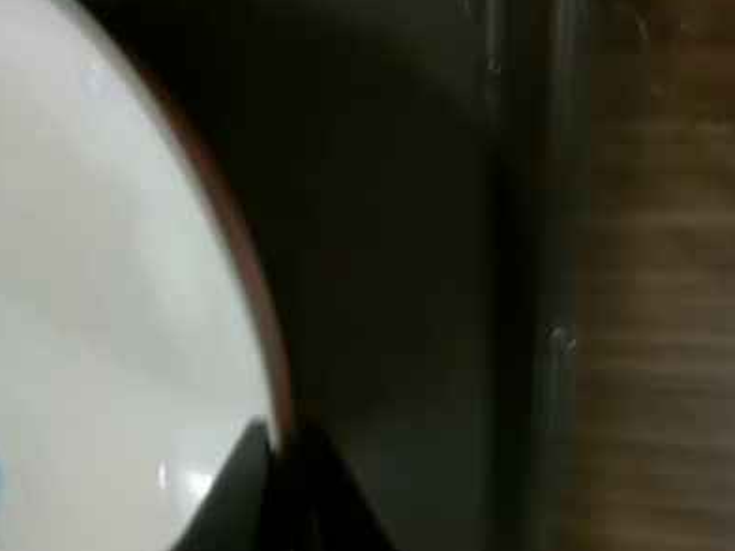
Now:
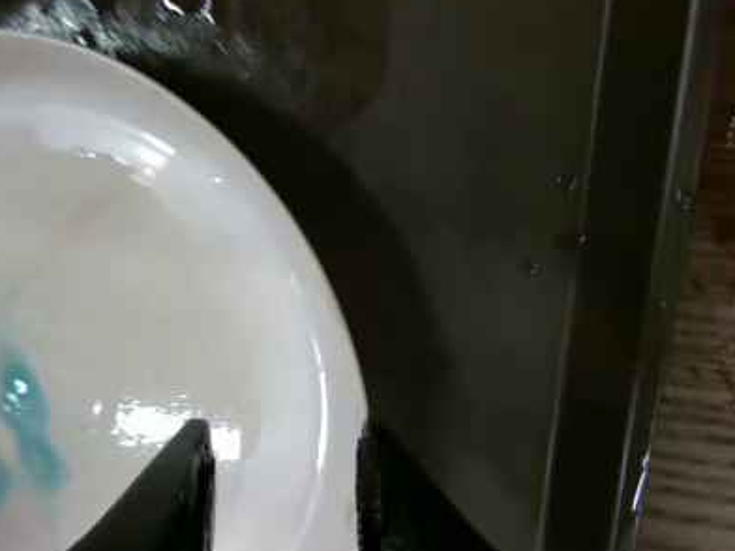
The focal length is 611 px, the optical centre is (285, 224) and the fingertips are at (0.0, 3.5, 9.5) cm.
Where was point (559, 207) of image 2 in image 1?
[472, 35]
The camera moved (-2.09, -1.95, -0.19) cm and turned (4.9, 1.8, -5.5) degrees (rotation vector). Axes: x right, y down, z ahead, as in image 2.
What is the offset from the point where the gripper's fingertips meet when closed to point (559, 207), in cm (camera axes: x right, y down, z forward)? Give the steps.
Match in image 1: (472, 35)
Lens distortion: small
With the camera's turn undone = (472, 35) rotated by (-4.9, -1.8, 5.5) degrees = (462, 109)
Shift in y = 109 − 207 = -98 px
Pixels from centre = 109 − 224 = -115 px
Depth = (focal length × move down − pixels from centre × move ahead) ÷ shift = (611 × (-1.95) − (-115) × (-0.19)) ÷ (-98) = (-1191.45 − 21.85) ÷ (-98) = -1213.3 ÷ (-98) = 12.4 cm
Right of the camera = (x − centre x) × depth ÷ focal length = (559 − 285) × 12.4 ÷ 611 = 5.6 cm
Down from the camera = (y − centre y) × depth ÷ focal length = (207 − 224) × 12.4 ÷ 611 = -0.3 cm
From the fingertips = (right, down, depth) − fingertips = (5.6, -0.3, 12.4) − (0.0, 3.5, 9.5) = (5.6, -3.8, 2.9) cm
Is that point where the fingertips would close? no
